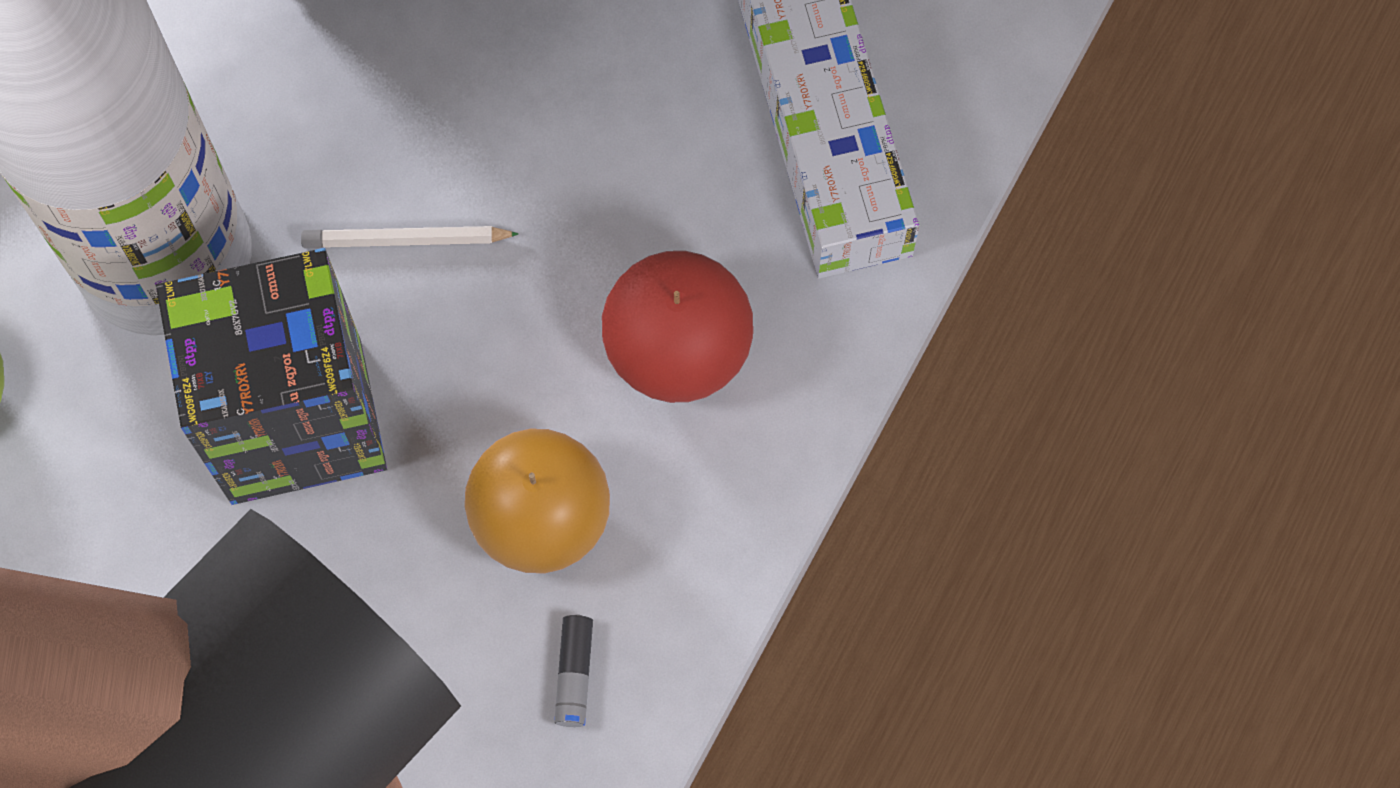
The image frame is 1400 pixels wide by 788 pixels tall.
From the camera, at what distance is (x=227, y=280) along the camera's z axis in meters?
1.053

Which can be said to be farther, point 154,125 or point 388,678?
point 154,125

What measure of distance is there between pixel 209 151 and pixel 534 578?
248 millimetres

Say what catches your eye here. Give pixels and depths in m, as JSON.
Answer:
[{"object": "pencil", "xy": [403, 236], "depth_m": 1.181}, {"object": "box", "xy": [271, 376], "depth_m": 1.039}]

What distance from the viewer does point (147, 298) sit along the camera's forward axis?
44.36 inches

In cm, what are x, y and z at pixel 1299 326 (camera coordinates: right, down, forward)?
(52.2, -5.9, 209.1)

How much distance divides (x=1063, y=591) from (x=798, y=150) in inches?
36.84

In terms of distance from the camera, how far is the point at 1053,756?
6.460 ft

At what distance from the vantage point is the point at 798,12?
1184 millimetres

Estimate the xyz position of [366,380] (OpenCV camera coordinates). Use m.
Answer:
(-0.159, -0.006, 1.142)

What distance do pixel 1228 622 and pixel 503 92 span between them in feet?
3.336

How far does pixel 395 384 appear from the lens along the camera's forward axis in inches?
45.86

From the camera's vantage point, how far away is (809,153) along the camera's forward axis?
3.803 feet

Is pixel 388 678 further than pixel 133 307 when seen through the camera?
No

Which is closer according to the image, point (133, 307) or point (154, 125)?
point (154, 125)

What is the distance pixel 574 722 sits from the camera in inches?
43.26

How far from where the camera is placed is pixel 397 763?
778mm

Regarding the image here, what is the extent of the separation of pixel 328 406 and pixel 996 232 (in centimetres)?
116.0
